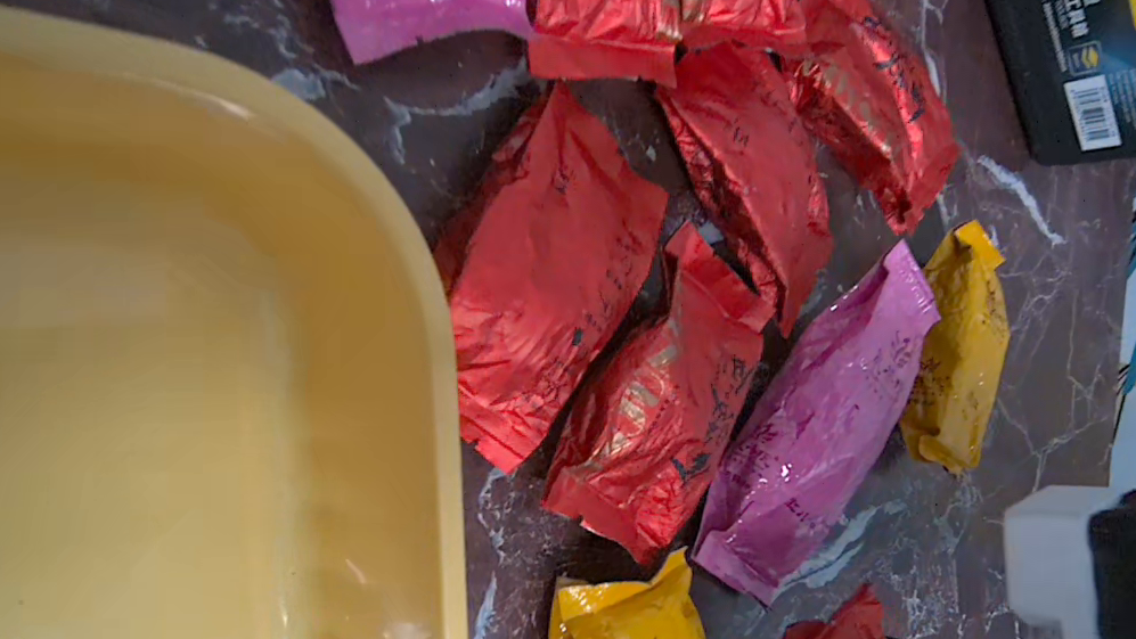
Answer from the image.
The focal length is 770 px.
Teleop here, how wide is the pink sachet near (804, 450) so I can set the jaws, in centimetres?
=> 5.1
depth from camera for the pink sachet near (804, 450)
Measure in centimetres.
=> 28.8
The pink sachet near (804, 450) is how far from the red sachet near (547, 251), in centimetres?
=> 13.0
